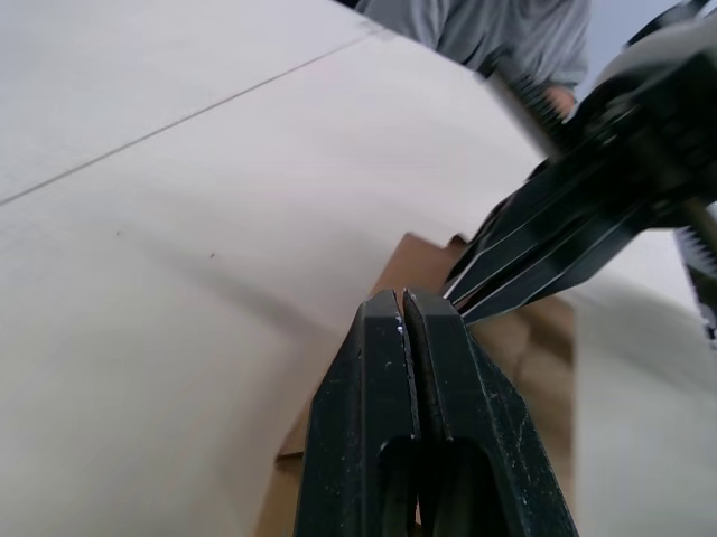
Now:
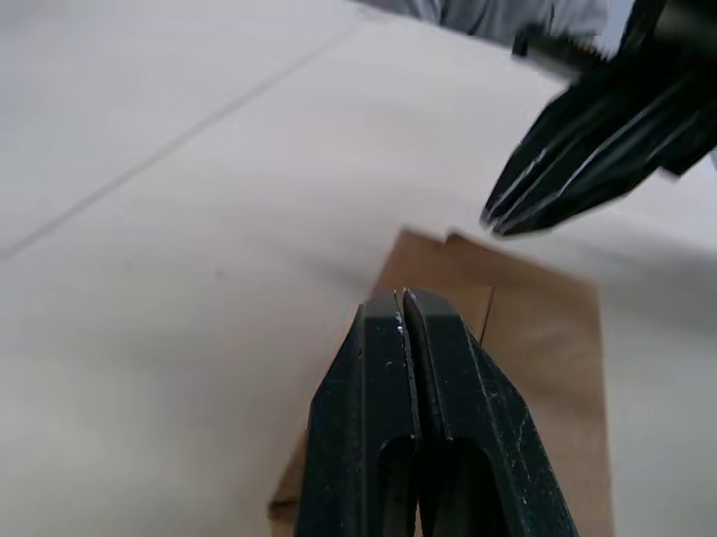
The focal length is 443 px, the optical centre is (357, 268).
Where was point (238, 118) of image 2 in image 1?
[245, 107]
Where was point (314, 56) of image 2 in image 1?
[321, 60]
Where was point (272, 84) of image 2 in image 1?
[280, 80]
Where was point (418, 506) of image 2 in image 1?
on the gripper
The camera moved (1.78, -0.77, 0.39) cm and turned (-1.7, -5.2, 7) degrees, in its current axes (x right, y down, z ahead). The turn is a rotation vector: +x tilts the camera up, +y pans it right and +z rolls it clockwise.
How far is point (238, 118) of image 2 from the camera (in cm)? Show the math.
Match in image 1: (245, 107)
Lens distortion: small
With the camera's turn undone = (245, 107) rotated by (1.7, 5.2, -7) degrees = (267, 108)
Parallax in x = 267 - 238 = 29 px
Pixels from centre = 267 - 357 = -90 px
Depth = (focal length * move right - pixels from centre * move ahead) / parallax = (443 * 1.78 - (-90) * 0.39) / 29 = (788.54 - (-35.1)) / 29 = 823.64 / 29 = 28.4 cm
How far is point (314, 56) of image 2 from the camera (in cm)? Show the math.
Match in image 1: (321, 60)
Lens distortion: small
With the camera's turn undone = (321, 60) rotated by (1.7, 5.2, -7) degrees = (335, 49)
Parallax in x = 335 - 314 = 21 px
Pixels from centre = 335 - 357 = -22 px
Depth = (focal length * move right - pixels from centre * move ahead) / parallax = (443 * 1.78 - (-22) * 0.39) / 21 = (788.54 - (-8.58)) / 21 = 797.12 / 21 = 38.0 cm
